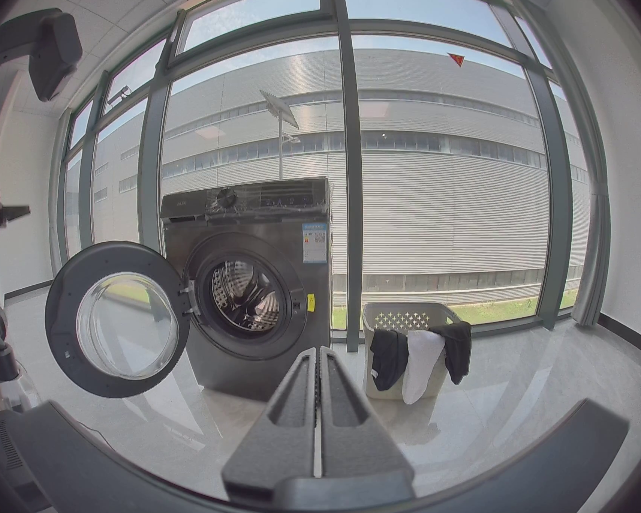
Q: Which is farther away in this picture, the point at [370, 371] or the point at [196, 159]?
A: The point at [196, 159].
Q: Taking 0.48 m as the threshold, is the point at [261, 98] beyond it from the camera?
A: Yep.
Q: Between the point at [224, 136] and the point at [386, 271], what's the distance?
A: Approximately 1.313 m.
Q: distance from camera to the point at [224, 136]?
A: Approximately 1.057 m.
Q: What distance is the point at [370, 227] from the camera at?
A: Approximately 1.017 m.
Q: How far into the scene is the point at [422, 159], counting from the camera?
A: Approximately 0.914 m.
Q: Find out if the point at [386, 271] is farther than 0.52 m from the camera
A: Yep.
